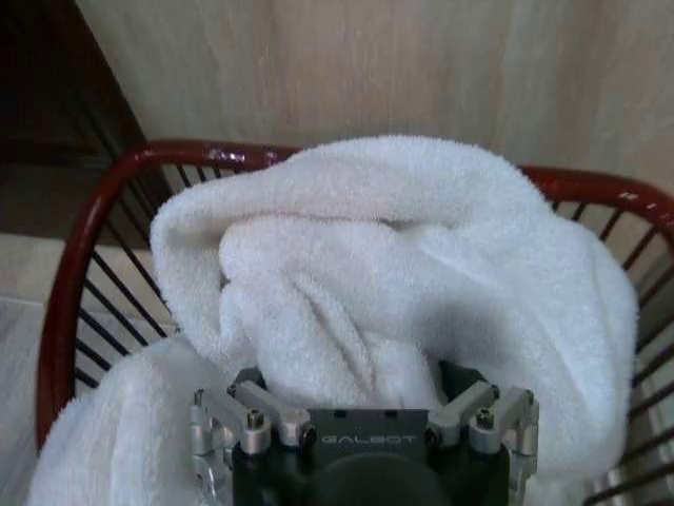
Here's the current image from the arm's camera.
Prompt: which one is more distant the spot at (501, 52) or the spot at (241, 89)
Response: The spot at (241, 89).

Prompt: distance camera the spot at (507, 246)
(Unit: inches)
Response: 7.3 inches.

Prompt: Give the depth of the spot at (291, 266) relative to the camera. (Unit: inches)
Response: 7.4 inches.

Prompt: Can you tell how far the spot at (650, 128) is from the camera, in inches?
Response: 9.4 inches.

